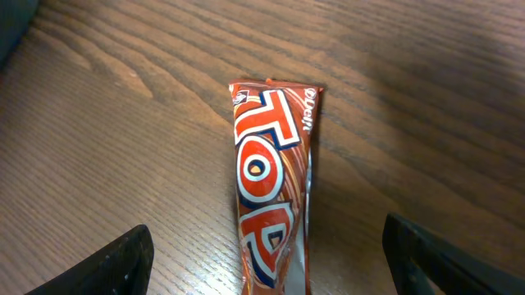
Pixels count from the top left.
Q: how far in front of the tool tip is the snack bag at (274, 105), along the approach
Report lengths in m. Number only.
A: 0.059
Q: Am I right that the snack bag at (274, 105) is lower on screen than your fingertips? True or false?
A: False.
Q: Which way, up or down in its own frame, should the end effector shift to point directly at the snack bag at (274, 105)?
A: up
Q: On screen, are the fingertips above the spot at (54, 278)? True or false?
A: True.
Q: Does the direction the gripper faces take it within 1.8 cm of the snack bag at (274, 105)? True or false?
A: False.
